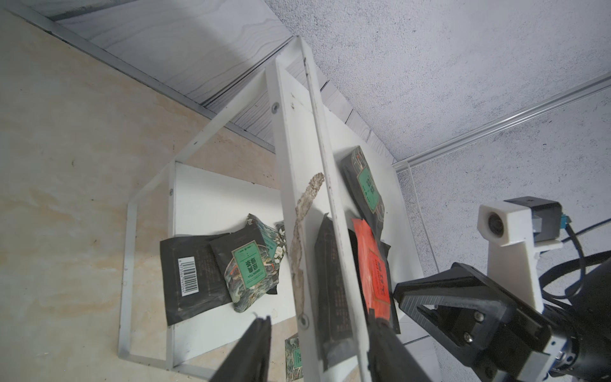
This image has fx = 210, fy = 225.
Depth estimate for the side panel at 297,149, please. Report lengths in inches.
about 5.7 inches
Which is the more faraway one, the surface at 467,83 or the surface at 500,326?
the surface at 467,83
In three-dimensional space, how far apart are the surface at 179,78 and the surface at 75,38? Report lengths in inches.
about 5.4 inches
Verify: the surface at 543,75 has smaller depth from the camera than the surface at 179,78.
no
I want to know how far the surface at 75,38 is from the camera. Report lengths in inches.
about 13.0 inches
